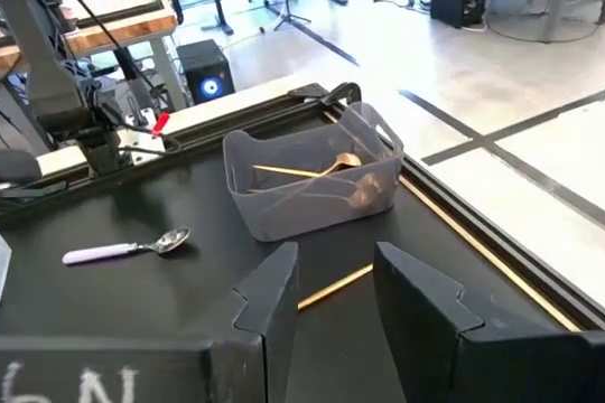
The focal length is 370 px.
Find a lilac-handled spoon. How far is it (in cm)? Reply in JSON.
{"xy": [127, 249], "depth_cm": 44.1}
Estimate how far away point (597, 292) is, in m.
1.151
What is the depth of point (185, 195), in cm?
51.6
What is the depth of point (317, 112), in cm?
63.4
